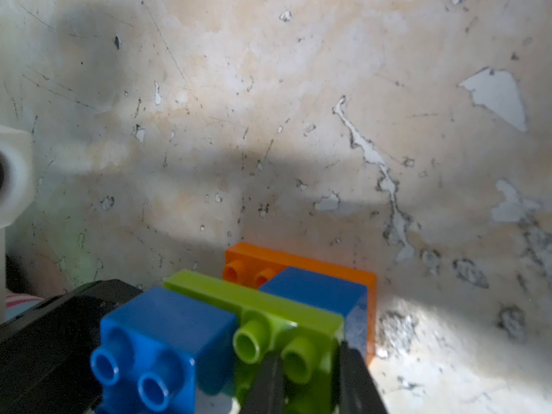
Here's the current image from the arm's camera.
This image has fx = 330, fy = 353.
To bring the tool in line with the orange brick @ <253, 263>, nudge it left.
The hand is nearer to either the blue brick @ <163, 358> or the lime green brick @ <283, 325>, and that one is the lime green brick.
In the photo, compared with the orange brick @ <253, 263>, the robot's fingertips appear lower.
